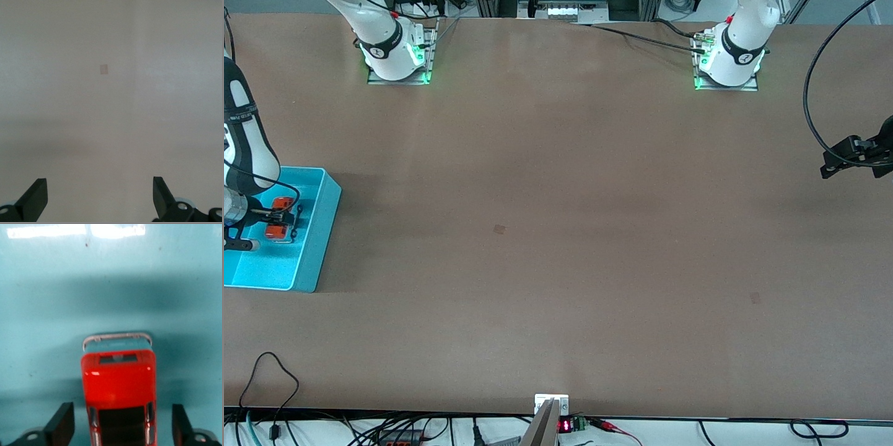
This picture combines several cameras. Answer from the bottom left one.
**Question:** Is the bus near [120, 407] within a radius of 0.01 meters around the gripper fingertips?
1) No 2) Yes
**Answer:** 1

